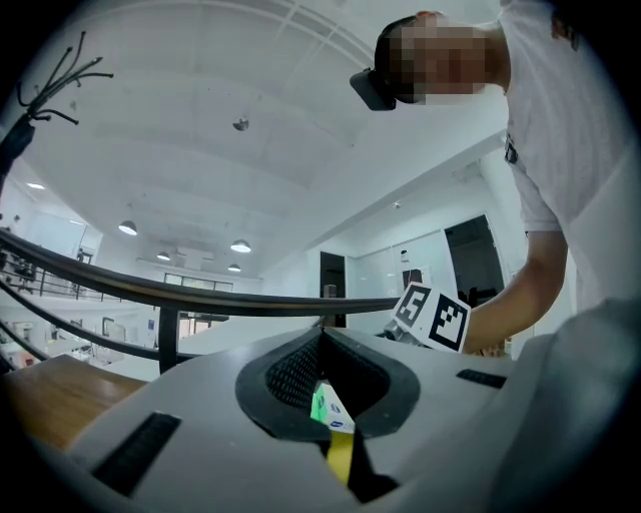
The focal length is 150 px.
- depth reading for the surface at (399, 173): 1.77 m
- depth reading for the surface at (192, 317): 5.93 m
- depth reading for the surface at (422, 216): 3.56 m
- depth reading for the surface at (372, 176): 2.19 m
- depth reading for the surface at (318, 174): 3.66 m
